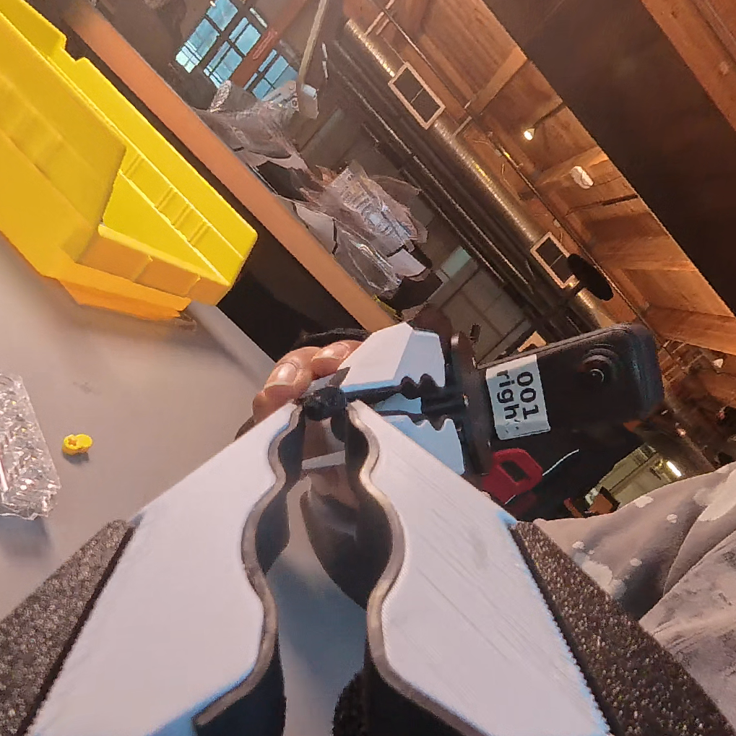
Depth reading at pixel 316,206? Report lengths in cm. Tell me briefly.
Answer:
It's roughly 79.0 cm from the lens.
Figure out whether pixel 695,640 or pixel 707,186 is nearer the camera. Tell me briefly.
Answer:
The closer one is pixel 695,640.
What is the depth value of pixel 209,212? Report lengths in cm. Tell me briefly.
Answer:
Estimated at 57.3 cm.
